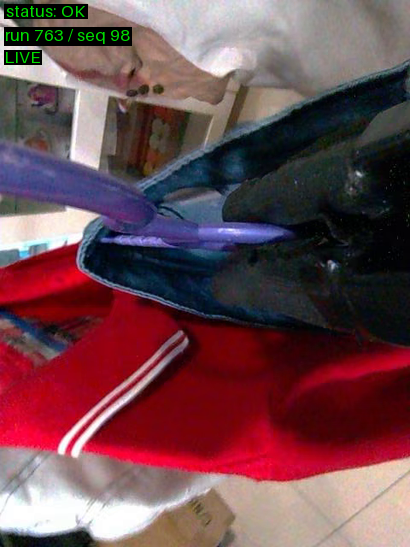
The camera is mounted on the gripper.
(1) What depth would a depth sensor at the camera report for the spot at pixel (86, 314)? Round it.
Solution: ~31 cm
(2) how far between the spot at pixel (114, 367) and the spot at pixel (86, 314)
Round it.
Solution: ~15 cm
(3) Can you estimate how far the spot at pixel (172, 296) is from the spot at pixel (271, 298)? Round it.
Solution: ~11 cm
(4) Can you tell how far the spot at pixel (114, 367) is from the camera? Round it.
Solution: ~18 cm
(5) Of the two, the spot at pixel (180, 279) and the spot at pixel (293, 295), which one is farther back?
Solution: the spot at pixel (180, 279)
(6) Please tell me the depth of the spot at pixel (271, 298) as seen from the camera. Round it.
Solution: ~7 cm
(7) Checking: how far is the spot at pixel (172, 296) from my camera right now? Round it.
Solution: ~18 cm
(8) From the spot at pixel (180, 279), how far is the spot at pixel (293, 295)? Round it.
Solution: ~12 cm
